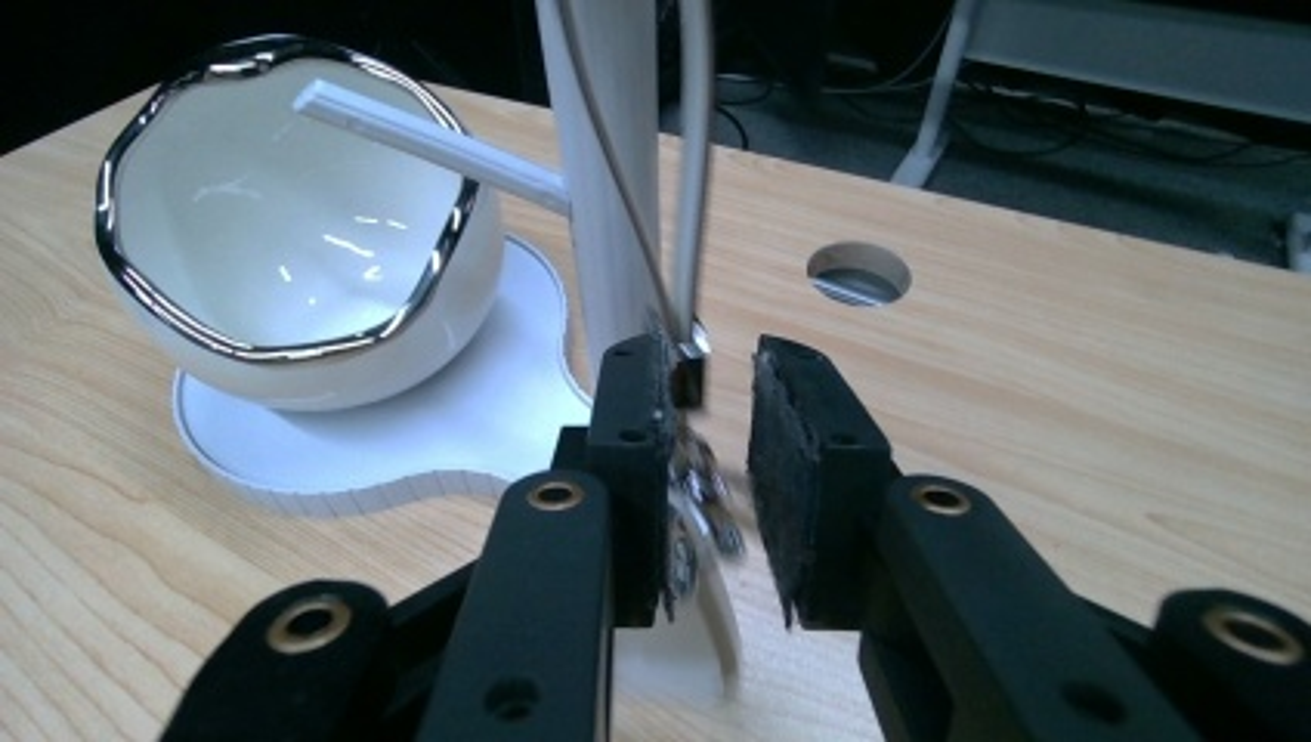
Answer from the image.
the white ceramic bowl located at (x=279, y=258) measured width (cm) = 13
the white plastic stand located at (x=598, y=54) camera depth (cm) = 11
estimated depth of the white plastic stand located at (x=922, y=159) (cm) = 151
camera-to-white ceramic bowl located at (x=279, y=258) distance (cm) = 28
